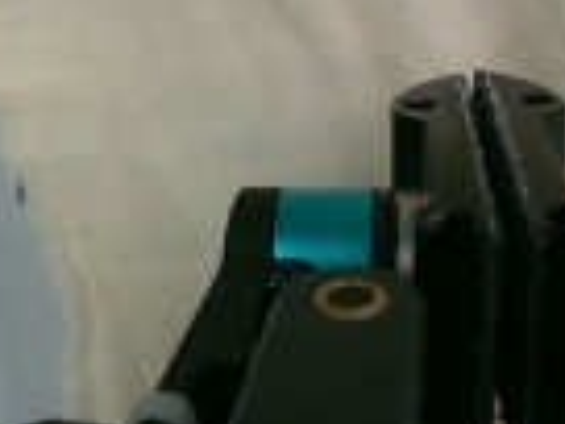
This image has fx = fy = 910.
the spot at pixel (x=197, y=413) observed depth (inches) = 2.8
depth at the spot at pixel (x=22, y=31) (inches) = 4.9
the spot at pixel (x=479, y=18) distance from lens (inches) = 3.9
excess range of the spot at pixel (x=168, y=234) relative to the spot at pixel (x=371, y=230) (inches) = 1.1
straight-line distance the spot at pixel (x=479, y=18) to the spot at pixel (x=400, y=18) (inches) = 0.4
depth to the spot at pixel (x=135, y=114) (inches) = 4.7
